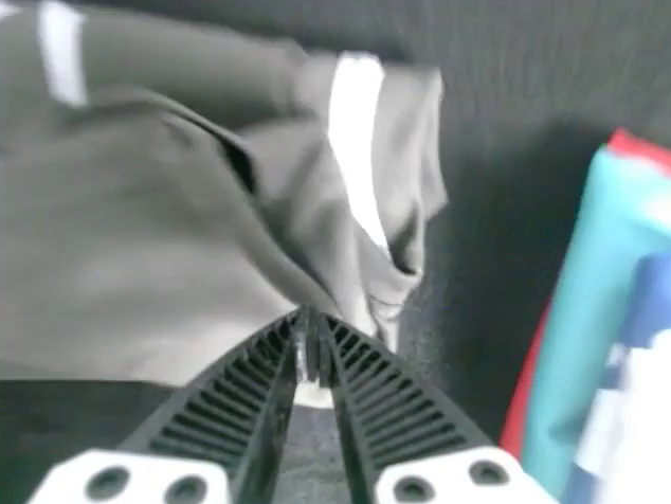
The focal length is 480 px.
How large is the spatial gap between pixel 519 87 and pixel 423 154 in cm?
3.9

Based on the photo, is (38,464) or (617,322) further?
(38,464)

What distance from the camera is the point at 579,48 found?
16.1 cm

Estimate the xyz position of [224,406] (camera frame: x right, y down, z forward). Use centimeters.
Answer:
(-1.9, 2.7, 8.4)

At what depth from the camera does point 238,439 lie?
0.079 metres

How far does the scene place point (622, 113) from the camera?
0.546 ft

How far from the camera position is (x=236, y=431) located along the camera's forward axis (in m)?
0.081

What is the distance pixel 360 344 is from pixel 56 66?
0.445 feet

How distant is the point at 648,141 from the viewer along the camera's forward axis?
0.551 feet

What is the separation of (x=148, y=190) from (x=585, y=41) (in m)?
0.150

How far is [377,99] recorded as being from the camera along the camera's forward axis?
0.160m

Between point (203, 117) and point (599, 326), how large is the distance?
0.142 m

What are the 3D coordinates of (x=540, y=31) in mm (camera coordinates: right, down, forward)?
(68, -73, 160)

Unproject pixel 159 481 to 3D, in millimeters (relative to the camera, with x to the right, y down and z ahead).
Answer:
(-24, 31, 66)

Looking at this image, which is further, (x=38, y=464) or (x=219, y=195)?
(x=38, y=464)

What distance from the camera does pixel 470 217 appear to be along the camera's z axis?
6.89 inches

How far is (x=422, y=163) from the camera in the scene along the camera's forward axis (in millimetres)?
167

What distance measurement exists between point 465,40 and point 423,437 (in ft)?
0.438

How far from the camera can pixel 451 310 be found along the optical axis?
0.180 metres

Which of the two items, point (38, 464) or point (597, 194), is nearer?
point (597, 194)

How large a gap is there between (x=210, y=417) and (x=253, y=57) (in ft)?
0.384
